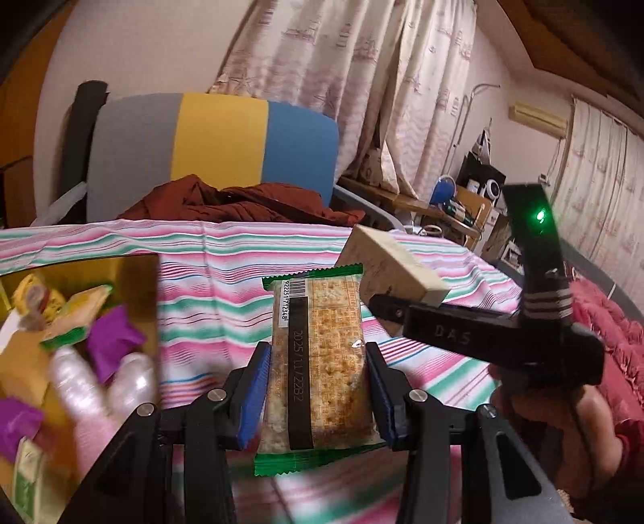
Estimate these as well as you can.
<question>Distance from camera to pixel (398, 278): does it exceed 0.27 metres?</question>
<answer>No</answer>
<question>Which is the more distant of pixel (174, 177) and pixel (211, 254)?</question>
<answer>Pixel (174, 177) is further away.</answer>
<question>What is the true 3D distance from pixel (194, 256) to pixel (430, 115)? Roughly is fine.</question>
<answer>I get 1.76 metres.</answer>
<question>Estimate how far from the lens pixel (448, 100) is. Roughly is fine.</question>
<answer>I'd say 1.28 metres.</answer>
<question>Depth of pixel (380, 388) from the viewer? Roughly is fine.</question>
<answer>Roughly 0.08 metres.</answer>
